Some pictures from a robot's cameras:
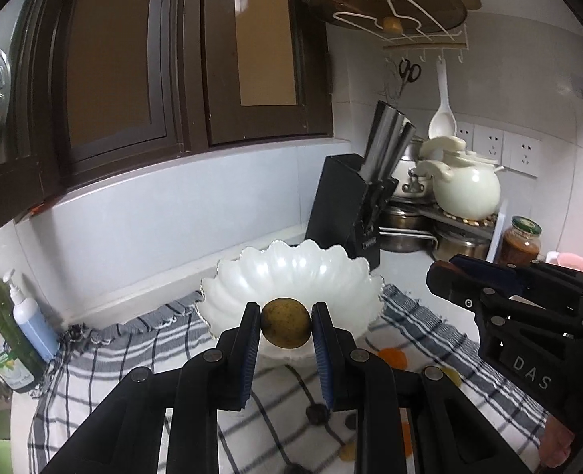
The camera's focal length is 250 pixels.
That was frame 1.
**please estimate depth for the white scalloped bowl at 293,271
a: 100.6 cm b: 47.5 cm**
b

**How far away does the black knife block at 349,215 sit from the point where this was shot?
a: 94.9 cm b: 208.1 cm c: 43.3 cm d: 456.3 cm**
c

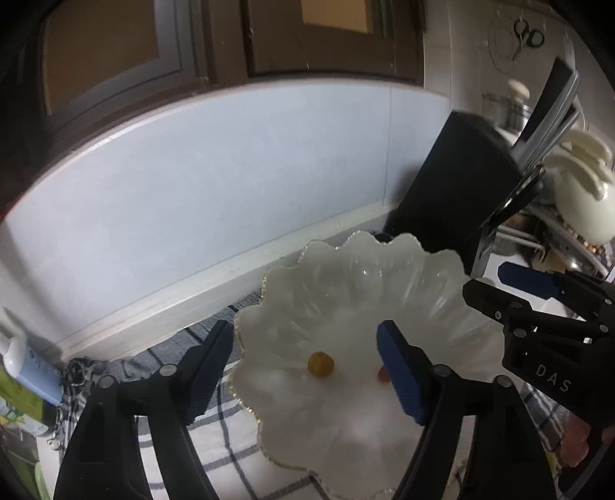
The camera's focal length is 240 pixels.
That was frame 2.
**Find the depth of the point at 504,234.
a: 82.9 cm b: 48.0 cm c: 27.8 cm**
c

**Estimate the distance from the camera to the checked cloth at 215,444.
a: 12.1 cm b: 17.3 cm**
b

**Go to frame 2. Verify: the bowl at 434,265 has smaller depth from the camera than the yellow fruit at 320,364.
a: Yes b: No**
b

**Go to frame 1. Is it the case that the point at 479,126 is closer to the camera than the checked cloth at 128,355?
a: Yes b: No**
b

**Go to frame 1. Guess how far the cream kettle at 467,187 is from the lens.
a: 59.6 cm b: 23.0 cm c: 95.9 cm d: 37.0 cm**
d

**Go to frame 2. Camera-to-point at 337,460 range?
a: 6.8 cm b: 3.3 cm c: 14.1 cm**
c

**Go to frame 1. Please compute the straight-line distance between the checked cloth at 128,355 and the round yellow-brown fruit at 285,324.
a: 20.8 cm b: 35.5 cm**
b

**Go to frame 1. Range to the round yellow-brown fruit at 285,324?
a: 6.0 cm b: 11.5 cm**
b

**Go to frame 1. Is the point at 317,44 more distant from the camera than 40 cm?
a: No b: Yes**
b

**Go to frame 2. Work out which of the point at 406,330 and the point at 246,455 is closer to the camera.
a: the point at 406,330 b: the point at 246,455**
b

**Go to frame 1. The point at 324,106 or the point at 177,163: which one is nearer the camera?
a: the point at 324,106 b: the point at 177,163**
b

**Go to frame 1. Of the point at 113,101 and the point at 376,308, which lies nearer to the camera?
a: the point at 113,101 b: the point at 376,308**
b

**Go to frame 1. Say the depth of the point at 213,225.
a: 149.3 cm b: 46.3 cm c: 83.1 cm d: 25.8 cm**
b

